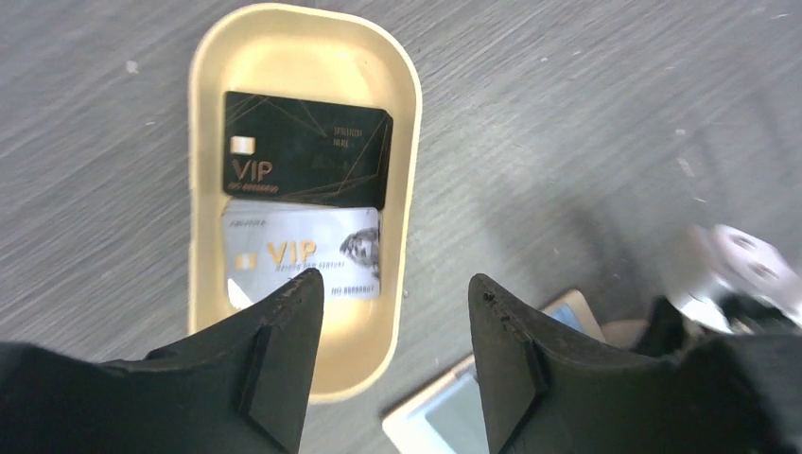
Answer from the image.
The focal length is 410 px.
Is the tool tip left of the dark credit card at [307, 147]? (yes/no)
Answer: No.
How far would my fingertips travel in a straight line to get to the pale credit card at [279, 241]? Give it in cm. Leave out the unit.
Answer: 10.0
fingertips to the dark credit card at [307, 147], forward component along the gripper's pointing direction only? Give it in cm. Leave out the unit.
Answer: 9.0
